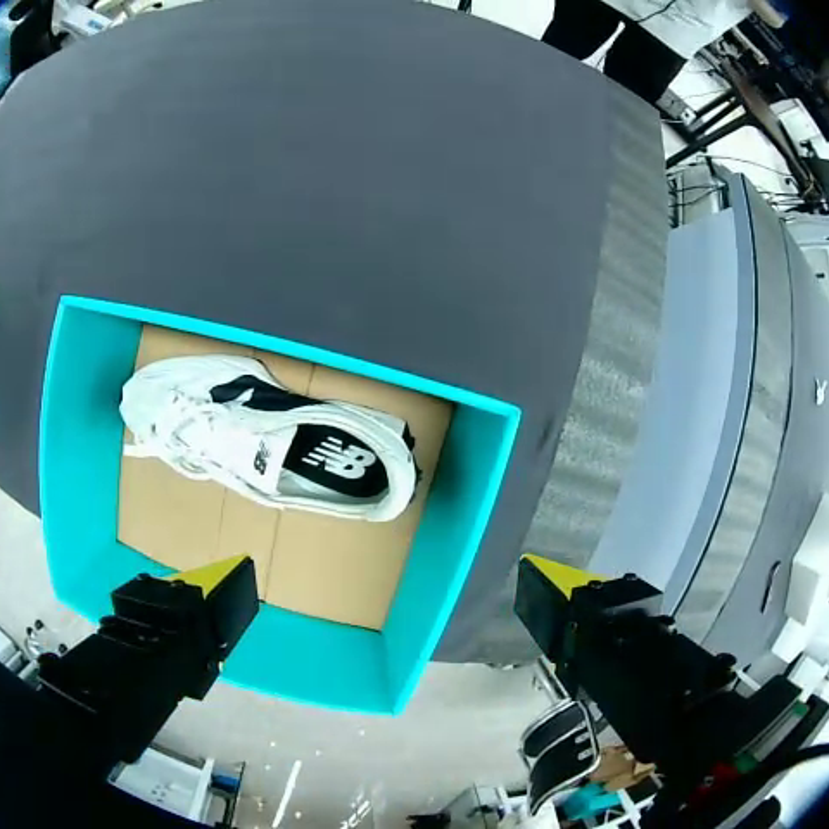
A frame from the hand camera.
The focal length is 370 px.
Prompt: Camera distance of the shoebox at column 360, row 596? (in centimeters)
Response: Around 38.4 cm

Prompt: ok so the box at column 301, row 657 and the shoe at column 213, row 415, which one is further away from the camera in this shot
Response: The box

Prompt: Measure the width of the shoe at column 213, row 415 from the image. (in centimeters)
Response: Around 8.7 cm

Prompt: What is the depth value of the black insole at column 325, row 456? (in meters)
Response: Around 0.313 m

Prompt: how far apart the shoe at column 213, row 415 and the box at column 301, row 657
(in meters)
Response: Around 0.255 m

